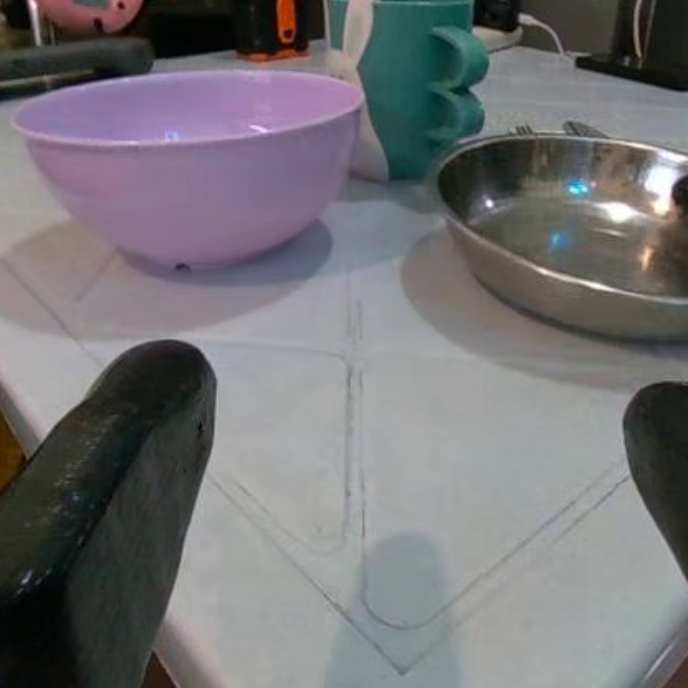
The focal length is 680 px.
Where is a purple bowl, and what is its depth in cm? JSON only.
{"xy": [199, 169], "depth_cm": 23.8}
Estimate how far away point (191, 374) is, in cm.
9.1
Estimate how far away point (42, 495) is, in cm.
6.1
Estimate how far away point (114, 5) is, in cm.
67.5
